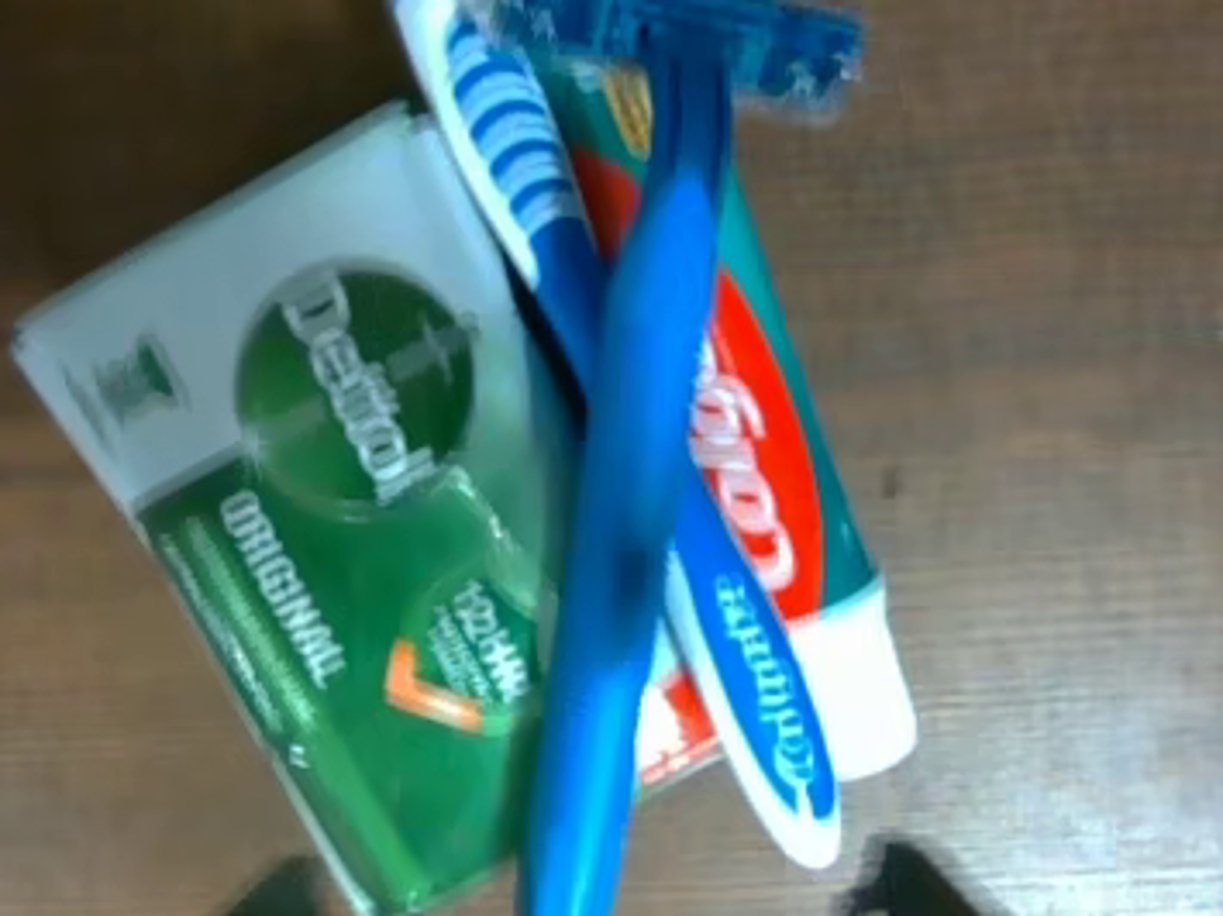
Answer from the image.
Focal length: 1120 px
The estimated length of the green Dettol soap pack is 7.1 cm.
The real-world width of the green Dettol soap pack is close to 4.9 cm.
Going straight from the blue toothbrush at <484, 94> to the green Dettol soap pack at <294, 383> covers 3.8 cm.
